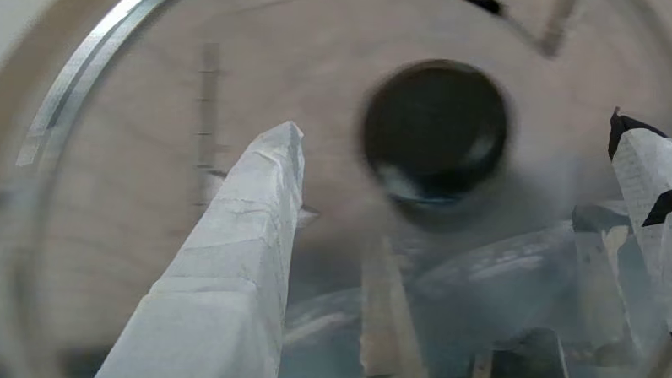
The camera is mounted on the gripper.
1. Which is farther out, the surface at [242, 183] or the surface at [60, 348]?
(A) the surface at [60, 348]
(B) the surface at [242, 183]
(A)
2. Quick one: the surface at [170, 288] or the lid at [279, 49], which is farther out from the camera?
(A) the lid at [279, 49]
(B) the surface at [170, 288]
(A)
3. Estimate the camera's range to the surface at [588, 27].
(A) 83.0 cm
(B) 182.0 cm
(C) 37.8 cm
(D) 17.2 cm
(D)
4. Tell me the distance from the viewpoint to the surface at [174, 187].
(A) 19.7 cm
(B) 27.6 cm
(A)
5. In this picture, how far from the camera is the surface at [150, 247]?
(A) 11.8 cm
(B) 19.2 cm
(B)
